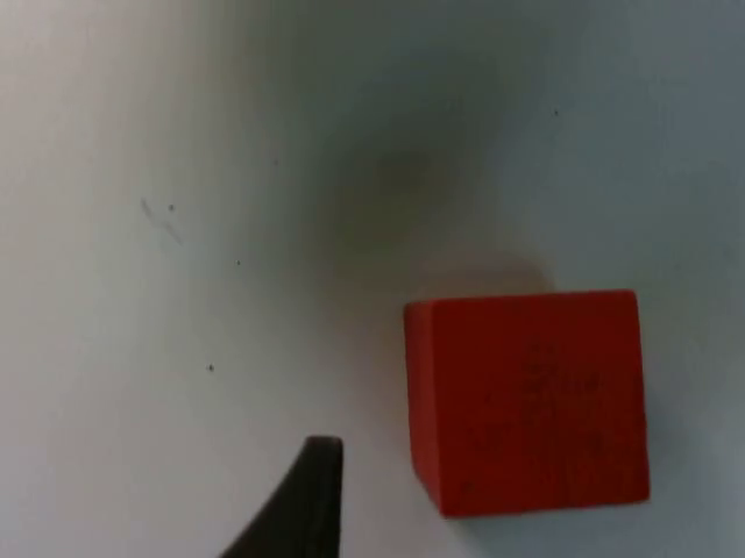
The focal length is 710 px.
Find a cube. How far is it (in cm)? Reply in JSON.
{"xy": [526, 401], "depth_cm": 16.2}
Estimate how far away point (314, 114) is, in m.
0.210
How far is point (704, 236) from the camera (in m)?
0.220
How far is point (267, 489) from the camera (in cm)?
20.3
